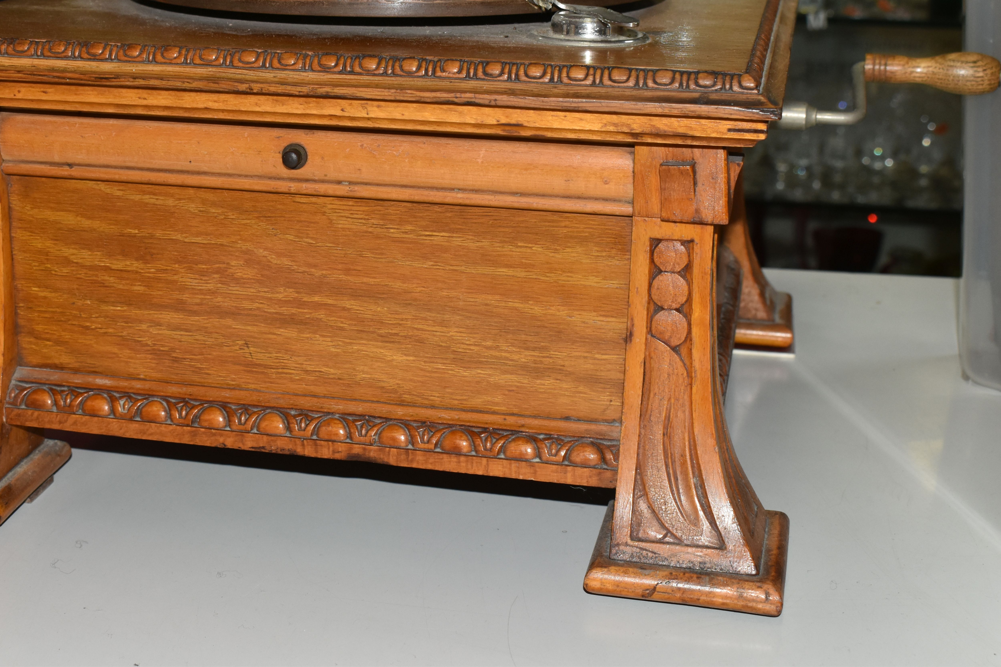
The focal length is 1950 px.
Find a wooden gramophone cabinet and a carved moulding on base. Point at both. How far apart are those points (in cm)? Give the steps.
Wooden gramophone cabinet: pixel (346, 260), depth ≈ 81.4 cm
Carved moulding on base: pixel (320, 425), depth ≈ 82.9 cm
Offset across the image ≈ 7.2 cm
Depth offset = 82.9 - 81.4 = 1.5 cm
Distance = √(offset across the image² + depth offset²) = √(7.2² + 1.5²) = 7.4 cm
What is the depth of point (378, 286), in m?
0.81
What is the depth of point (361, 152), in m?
0.79
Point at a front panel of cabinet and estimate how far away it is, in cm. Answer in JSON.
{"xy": [326, 297], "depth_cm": 82.1}
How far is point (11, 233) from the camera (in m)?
0.84
